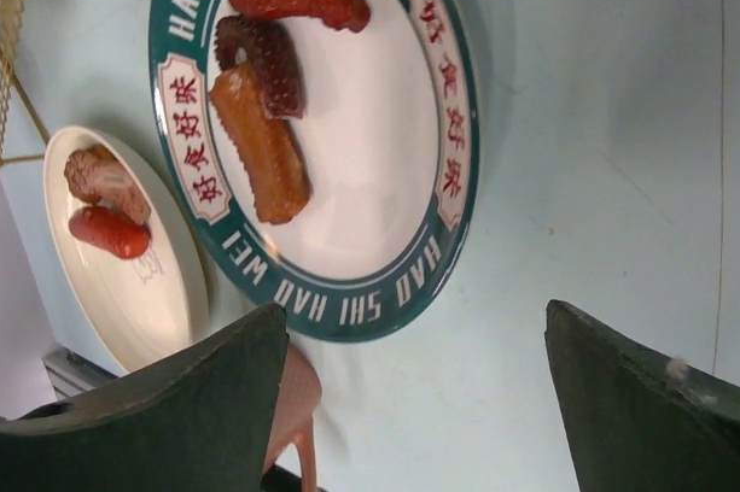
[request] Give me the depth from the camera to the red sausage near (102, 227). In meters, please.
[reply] Approx. 0.358 meters
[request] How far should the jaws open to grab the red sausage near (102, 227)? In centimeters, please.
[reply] Approx. 2.9 centimeters
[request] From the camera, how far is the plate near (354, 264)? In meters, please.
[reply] Approx. 0.246 meters
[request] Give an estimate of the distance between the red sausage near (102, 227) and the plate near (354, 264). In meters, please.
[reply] Approx. 0.221 meters
